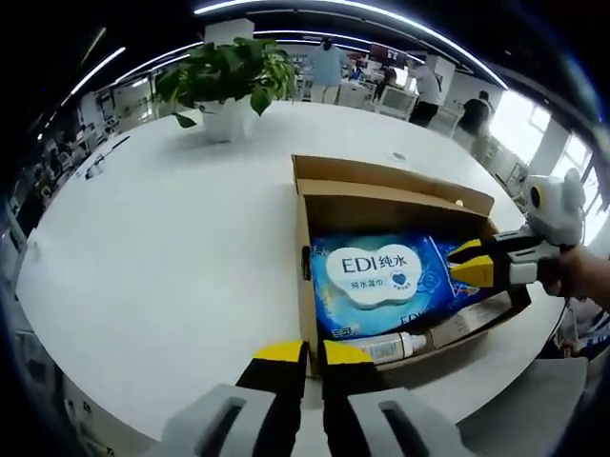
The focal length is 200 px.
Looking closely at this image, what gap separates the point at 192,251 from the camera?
23.6cm

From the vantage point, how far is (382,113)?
1.97 m

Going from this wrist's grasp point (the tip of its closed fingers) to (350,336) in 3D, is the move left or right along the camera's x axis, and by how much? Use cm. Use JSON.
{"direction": "right", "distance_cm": 3.6}

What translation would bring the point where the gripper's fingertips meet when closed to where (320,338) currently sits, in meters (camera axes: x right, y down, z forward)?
(0.008, 0.029, 0.041)

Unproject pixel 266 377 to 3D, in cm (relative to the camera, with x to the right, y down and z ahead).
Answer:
(-2.0, 5.4, 6.9)

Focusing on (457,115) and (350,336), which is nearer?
(350,336)

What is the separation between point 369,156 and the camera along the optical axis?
46.2 cm

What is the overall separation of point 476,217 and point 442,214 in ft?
0.24

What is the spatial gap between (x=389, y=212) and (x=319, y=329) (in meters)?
0.14

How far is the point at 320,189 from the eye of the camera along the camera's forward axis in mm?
210

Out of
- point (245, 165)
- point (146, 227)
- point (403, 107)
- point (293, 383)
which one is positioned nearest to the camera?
point (293, 383)

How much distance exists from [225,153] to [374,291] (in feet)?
1.43

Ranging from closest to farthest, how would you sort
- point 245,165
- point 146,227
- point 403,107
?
point 146,227 → point 245,165 → point 403,107

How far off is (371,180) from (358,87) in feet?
9.23

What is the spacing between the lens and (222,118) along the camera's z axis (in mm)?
378

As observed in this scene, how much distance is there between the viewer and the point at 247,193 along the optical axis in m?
0.32

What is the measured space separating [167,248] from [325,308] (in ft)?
0.77

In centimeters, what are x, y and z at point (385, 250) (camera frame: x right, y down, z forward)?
(8.2, 0.3, 22.2)

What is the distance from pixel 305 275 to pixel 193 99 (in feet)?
1.55

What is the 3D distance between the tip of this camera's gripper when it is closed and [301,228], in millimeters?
77

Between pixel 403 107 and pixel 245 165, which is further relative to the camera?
pixel 403 107

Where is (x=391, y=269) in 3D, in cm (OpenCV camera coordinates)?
(8.3, 2.3, 20.5)

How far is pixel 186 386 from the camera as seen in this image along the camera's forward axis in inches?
5.42

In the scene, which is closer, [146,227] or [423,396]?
[423,396]

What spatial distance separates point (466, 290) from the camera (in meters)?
0.19

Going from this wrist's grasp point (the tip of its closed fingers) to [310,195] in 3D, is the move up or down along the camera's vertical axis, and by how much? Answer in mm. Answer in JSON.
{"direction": "up", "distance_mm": 99}

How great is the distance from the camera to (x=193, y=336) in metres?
0.17
